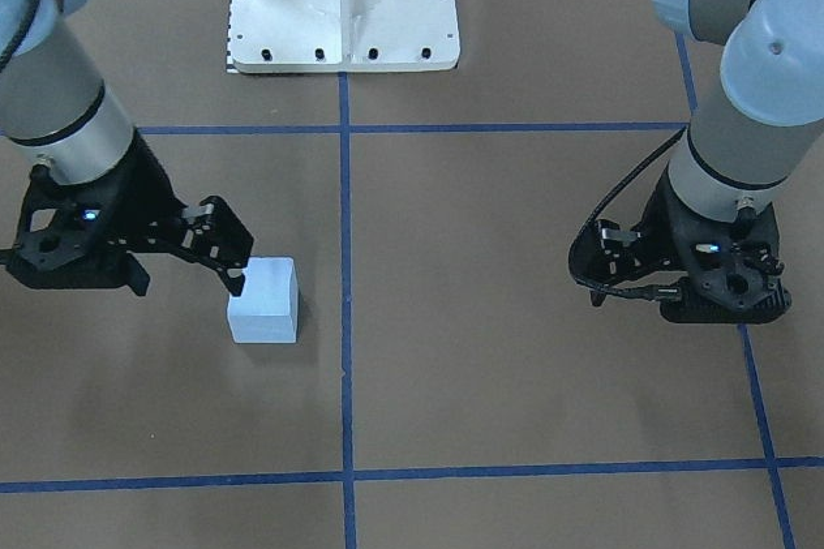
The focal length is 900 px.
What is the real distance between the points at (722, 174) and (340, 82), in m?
0.561
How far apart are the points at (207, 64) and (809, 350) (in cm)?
72.2
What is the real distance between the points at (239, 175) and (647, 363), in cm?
47.1
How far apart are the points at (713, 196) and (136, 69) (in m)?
0.696
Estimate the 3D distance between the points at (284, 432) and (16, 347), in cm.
27.6
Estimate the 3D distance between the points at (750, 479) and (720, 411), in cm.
7.2
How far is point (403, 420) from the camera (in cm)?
85.6
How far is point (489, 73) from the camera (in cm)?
104.2
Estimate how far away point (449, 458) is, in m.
0.847
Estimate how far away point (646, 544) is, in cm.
82.1
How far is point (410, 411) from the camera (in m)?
0.863
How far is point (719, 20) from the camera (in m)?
0.648
